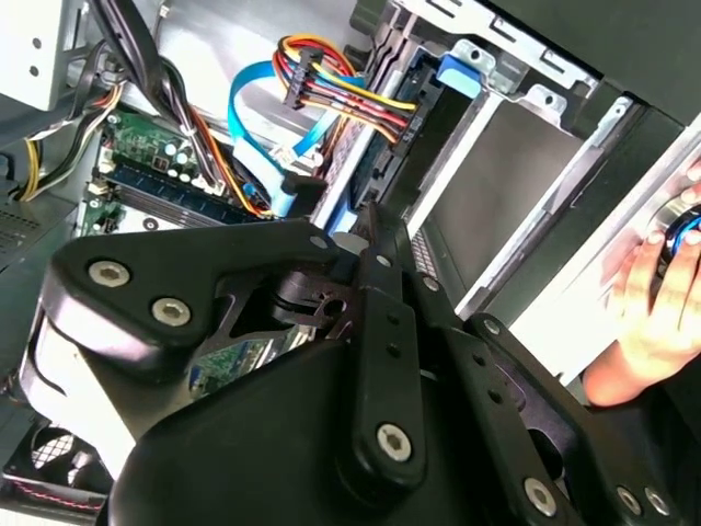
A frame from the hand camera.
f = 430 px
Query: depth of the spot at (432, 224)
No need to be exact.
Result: 34 cm
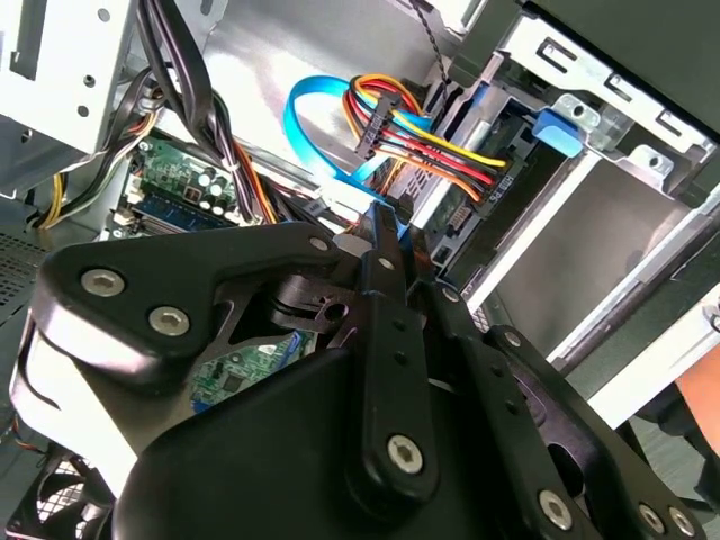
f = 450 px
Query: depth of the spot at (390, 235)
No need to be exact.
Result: 14 cm
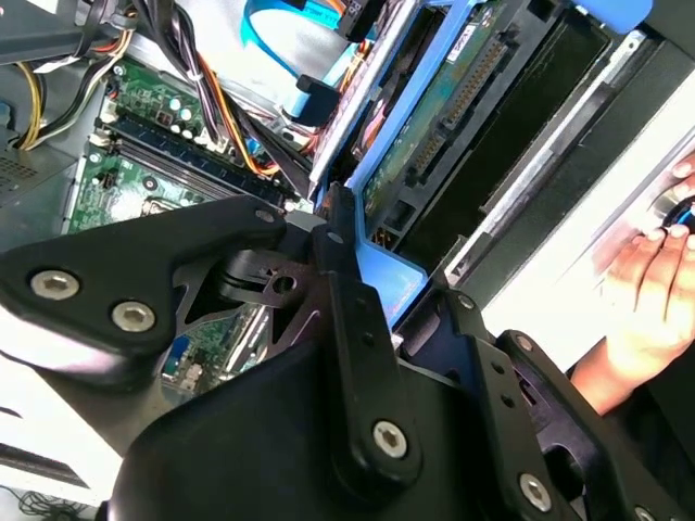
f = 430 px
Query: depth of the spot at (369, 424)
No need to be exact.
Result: 6 cm
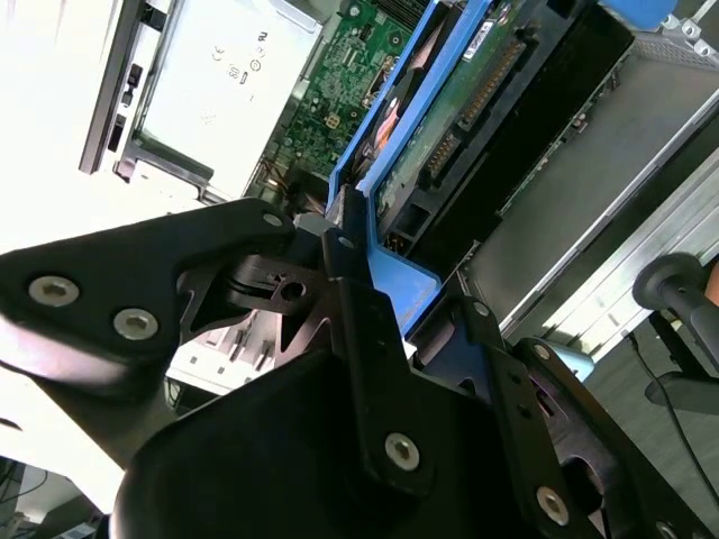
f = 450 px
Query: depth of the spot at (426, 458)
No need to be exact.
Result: 7 cm
